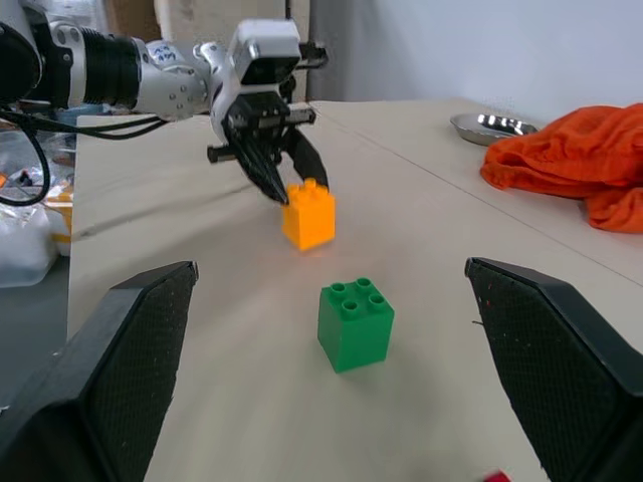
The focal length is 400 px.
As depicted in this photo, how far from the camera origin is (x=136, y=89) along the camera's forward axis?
335mm

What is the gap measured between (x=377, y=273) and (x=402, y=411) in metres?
0.121

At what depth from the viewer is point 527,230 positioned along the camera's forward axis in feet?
1.269

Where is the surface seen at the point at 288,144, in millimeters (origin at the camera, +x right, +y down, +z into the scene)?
(-26, -89, 374)

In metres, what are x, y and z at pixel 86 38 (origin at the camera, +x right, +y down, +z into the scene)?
(-0.177, -0.154, 0.304)

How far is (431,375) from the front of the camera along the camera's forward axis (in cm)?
22.8

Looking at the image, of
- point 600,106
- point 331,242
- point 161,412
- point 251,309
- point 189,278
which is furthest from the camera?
point 600,106

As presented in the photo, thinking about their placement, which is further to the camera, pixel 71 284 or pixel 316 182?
pixel 316 182

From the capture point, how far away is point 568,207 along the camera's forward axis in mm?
442

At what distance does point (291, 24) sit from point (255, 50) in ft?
0.133

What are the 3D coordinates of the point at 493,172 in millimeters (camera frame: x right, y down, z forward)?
(212, -80, 476)

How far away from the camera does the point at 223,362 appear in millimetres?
227

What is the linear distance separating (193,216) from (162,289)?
0.984 feet

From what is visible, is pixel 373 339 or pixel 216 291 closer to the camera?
pixel 373 339

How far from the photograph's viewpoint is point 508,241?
0.366 meters

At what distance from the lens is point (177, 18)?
1.161 m

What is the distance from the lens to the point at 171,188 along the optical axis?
1.371 feet

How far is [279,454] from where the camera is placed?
0.182 metres

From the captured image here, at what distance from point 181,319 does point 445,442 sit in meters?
0.158

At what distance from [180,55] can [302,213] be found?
18.7 cm

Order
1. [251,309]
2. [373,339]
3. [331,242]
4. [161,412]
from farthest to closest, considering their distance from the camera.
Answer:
[331,242]
[251,309]
[373,339]
[161,412]

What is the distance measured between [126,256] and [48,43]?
0.162 meters

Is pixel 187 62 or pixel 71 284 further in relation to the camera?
pixel 187 62
